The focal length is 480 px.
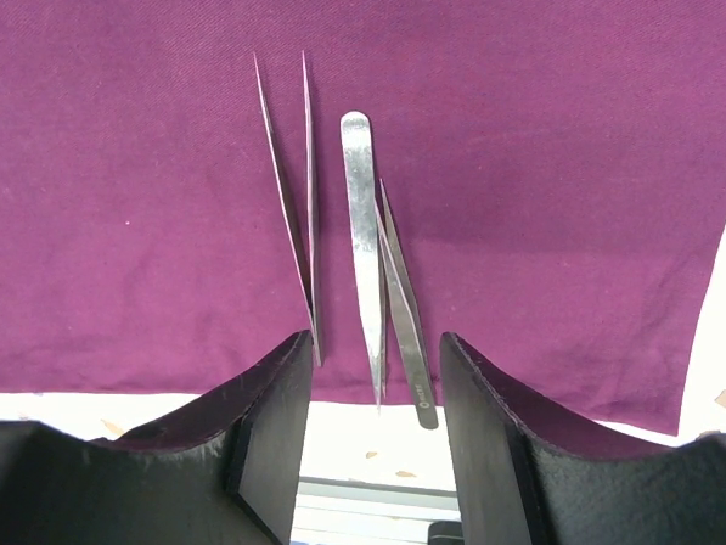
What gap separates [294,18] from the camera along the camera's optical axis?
0.480 ft

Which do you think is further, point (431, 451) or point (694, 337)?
point (431, 451)

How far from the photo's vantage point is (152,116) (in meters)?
0.172

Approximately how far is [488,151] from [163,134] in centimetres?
11.5

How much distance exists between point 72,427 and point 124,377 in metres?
0.090

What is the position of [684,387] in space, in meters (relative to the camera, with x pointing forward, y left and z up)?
(0.193, -0.135, -0.048)

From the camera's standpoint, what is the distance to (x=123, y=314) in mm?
231

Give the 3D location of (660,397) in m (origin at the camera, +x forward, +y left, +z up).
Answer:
(0.193, -0.125, -0.052)

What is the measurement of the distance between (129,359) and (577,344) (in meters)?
0.215

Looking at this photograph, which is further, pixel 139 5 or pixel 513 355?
pixel 513 355

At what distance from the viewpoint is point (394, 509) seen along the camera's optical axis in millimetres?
297

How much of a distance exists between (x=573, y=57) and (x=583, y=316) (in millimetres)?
98

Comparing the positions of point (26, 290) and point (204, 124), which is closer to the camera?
point (204, 124)

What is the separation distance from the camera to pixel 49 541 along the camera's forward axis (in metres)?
0.036

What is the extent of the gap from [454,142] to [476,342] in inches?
3.44

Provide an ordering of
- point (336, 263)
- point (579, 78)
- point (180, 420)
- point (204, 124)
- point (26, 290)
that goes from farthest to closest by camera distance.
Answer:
point (26, 290) → point (336, 263) → point (204, 124) → point (579, 78) → point (180, 420)

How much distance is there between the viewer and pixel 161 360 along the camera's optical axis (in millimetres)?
243

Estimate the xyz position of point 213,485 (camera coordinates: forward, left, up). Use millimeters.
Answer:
(61, 19, -27)

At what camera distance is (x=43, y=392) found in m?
0.273

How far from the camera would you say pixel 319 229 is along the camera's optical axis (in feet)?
0.611

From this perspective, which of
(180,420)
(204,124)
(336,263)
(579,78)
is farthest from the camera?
(336,263)

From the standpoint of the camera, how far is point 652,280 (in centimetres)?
17.3

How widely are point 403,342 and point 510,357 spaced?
0.047 m
